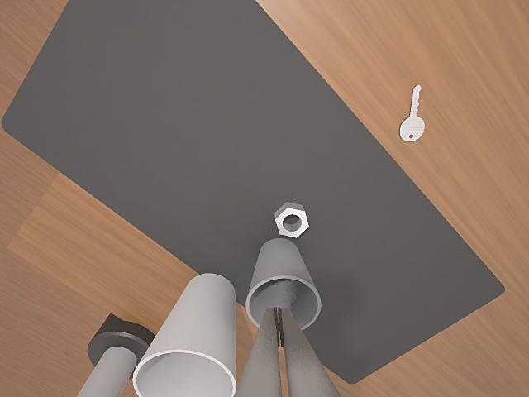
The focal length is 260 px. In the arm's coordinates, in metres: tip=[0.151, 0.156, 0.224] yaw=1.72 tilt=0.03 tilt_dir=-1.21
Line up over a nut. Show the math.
Nut: at (291, 227)
Where the gripper would land: (271, 194)
Offset right in the picture ≈ 0.023 m
Offset up in the picture ≈ -0.036 m
Picture right, in the arm's axes = (cos(yaw), sin(yaw)) = (cos(1.72), sin(1.72)) = (-0.149, 0.989)
Picture up, in the arm's axes = (-sin(yaw), cos(yaw)) = (-0.989, -0.149)
Move = offset right × picture right + offset up × picture up = 0.023 × (-0.149, 0.989) + (-0.036) × (-0.989, -0.149) = (0.032, 0.028) m
New position = tip + move = (0.151, 0.156) + (0.032, 0.028) = (0.183, 0.184) m
Length of the move = √(0.032² + 0.028²) = 0.043 m
Lined up before moving (within 0.02 m)? 0.043 ≥ 0.02, so no
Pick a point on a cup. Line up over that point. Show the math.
Cup: at (283, 291)
Where the gripper would land: (271, 194)
Offset right in the picture ≈ 0.014 m
Offset up in the picture ≈ -0.102 m
Picture right, in the arm's axes = (cos(yaw), sin(yaw)) = (cos(1.72), sin(1.72)) = (-0.149, 0.989)
Picture up, in the arm's axes = (-sin(yaw), cos(yaw)) = (-0.989, -0.149)
Move = offset right × picture right + offset up × picture up = 0.014 × (-0.149, 0.989) + (-0.102) × (-0.989, -0.149) = (0.099, 0.029) m
New position = tip + move = (0.151, 0.156) + (0.099, 0.029) = (0.250, 0.185) m
Length of the move = √(0.099² + 0.029²) = 0.103 m
Lined up before moving (within 0.02 m)? 0.103 ≥ 0.02, so no
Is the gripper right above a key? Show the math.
Key: at (413, 121)
Where the gripper would land: (271, 194)
Offset right in the picture ≈ 0.136 m
Offset up in the picture ≈ 0.078 m
Picture right, in the arm's axes = (cos(yaw), sin(yaw)) = (cos(1.72), sin(1.72)) = (-0.149, 0.989)
Picture up, in the arm's axes = (-sin(yaw), cos(yaw)) = (-0.989, -0.149)
Move = offset right × picture right + offset up × picture up = 0.136 × (-0.149, 0.989) + 0.078 × (-0.989, -0.149) = (-0.097, 0.123) m
New position = tip + move = (0.151, 0.156) + (-0.097, 0.123) = (0.054, 0.279) m
Length of the move = √((-0.097)² + 0.123²) = 0.157 m
Lined up (within 0.02 m)? 0.157 ≥ 0.02, so no
